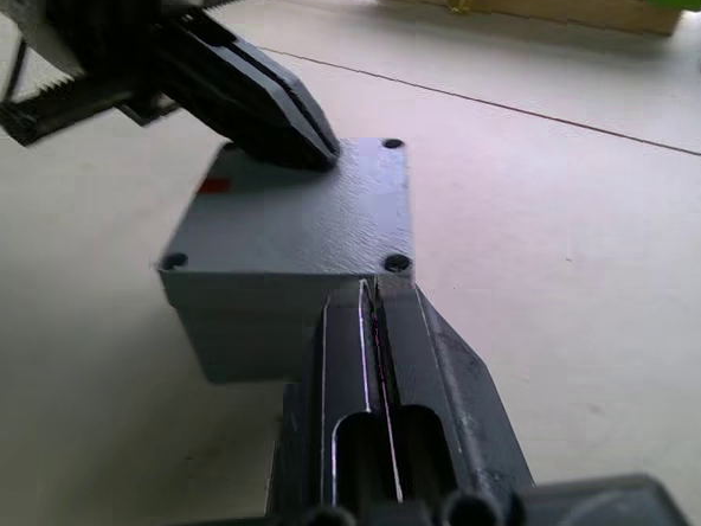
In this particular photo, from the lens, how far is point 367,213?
0.142 metres

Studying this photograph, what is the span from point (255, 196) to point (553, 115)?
261 millimetres

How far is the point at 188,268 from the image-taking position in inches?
4.76

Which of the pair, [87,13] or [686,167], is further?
[686,167]

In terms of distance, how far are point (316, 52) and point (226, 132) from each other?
0.924ft

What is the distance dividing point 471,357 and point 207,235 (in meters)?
0.088

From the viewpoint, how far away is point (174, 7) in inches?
6.24

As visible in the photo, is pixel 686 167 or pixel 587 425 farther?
pixel 686 167

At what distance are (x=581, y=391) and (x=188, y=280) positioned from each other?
13.8 cm

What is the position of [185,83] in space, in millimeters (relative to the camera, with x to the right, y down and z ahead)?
(-58, -63, 161)

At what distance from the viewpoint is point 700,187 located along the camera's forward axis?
0.264 metres

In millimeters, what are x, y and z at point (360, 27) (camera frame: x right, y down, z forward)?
(10, -237, 466)

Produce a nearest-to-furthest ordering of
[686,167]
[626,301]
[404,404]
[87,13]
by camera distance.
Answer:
[404,404] → [87,13] → [626,301] → [686,167]

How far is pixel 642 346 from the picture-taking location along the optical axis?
18.0 cm

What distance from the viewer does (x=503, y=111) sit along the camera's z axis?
0.326m

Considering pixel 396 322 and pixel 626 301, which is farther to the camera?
pixel 626 301

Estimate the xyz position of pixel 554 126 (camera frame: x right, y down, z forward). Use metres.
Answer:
(0.137, -0.092, 0.311)

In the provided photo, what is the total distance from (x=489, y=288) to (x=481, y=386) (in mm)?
134

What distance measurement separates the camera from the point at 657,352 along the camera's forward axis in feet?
0.584

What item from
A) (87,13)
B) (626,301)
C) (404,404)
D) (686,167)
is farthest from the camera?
(686,167)

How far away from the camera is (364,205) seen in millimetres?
144

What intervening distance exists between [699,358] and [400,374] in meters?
0.170

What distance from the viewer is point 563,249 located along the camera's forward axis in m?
0.217
